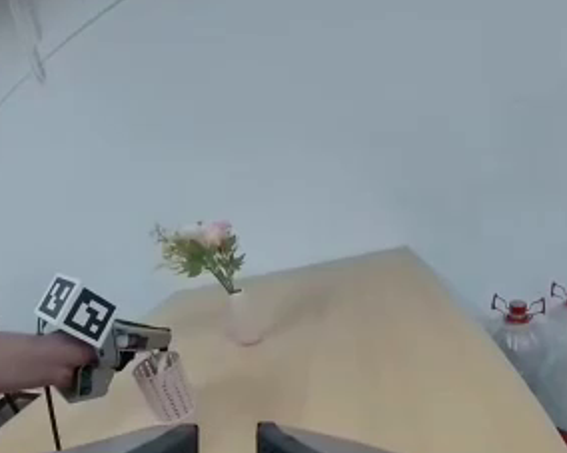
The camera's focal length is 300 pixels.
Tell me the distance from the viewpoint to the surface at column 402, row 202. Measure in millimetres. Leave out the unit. 1096
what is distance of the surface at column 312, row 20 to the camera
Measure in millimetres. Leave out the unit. 1042
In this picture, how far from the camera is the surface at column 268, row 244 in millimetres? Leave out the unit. 1200
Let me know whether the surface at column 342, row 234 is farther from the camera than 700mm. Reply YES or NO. YES
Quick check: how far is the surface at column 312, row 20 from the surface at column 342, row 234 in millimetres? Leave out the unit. 794
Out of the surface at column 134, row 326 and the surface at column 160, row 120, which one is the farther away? surface at column 160, row 120
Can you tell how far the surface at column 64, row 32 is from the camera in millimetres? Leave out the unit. 1189
